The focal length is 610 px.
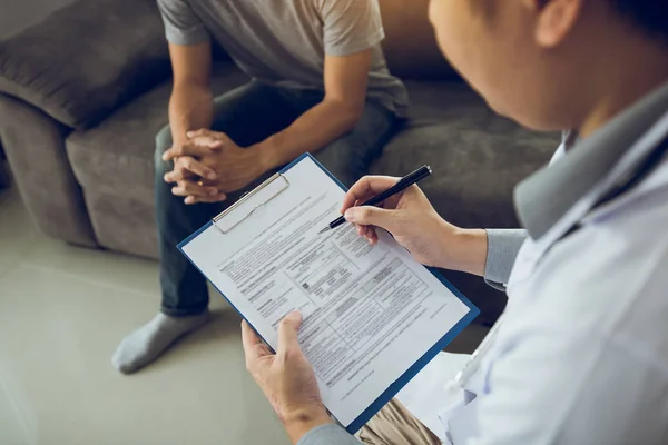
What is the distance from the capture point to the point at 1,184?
2.16m

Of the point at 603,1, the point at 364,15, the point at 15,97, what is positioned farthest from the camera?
the point at 15,97

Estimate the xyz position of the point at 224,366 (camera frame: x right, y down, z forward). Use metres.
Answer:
(-0.28, 0.36, 1.53)

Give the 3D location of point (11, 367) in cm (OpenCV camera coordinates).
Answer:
(-83, 37, 156)

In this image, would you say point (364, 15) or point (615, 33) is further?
point (364, 15)

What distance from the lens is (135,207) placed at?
5.45ft

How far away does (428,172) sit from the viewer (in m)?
0.88

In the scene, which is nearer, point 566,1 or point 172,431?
point 566,1

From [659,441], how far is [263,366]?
49cm

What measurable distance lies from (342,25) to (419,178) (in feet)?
1.95

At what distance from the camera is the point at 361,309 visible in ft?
2.72

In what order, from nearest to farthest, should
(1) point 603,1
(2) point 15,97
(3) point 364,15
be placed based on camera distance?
(1) point 603,1
(3) point 364,15
(2) point 15,97

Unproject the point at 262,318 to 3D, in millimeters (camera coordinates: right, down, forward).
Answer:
(-99, 133, 837)

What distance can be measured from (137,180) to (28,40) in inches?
19.1

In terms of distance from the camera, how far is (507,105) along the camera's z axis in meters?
0.49

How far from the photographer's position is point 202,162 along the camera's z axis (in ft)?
4.44

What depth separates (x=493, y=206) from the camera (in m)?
1.33

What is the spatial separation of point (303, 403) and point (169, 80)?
53.9 inches

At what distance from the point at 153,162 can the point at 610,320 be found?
1319 millimetres

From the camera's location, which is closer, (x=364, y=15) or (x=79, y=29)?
(x=364, y=15)

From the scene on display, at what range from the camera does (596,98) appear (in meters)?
0.44

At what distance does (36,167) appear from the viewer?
5.60ft

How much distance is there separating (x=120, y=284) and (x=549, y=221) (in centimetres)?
152
